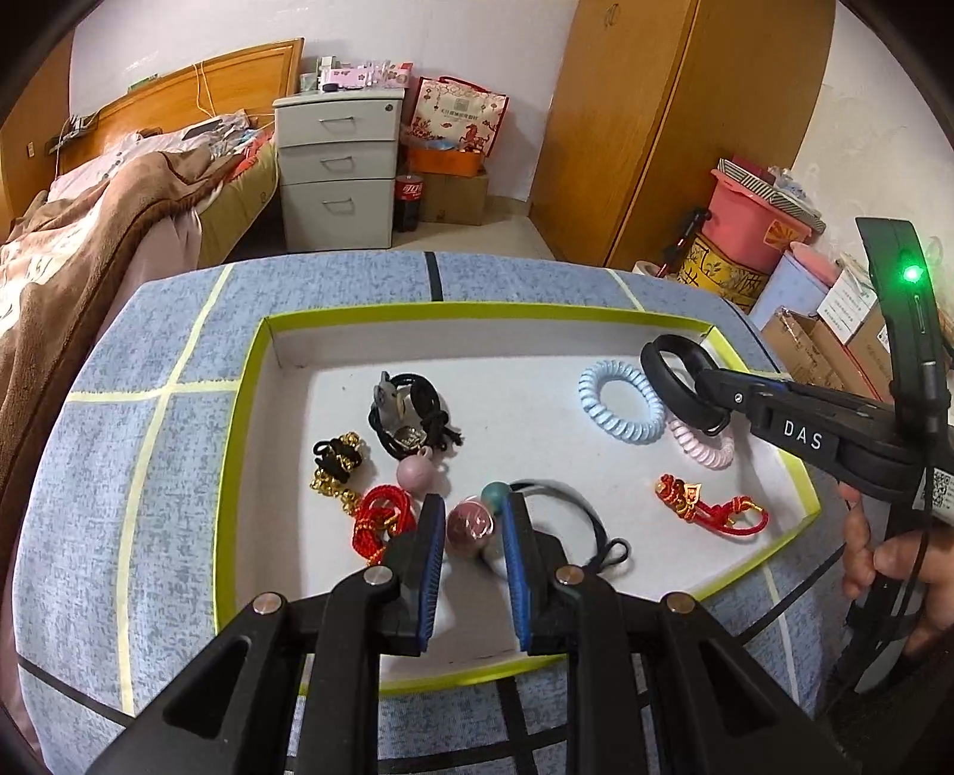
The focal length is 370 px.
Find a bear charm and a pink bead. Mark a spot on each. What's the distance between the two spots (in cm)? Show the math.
Bear charm: at (387, 399), depth ≈ 14.5 cm
Pink bead: at (415, 470), depth ≈ 13.3 cm
Gap across the image ≈ 3.0 cm
Depth gap = 14.5 - 13.3 = 1.2 cm
Distance = sqrt(gap across the image^2 + depth gap^2) = sqrt(3.0^2 + 1.2^2) = 3.2 cm
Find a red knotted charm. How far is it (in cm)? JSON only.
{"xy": [706, 511], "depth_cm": 14.5}
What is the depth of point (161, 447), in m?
0.128
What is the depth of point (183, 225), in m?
0.480
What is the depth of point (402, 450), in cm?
14.3
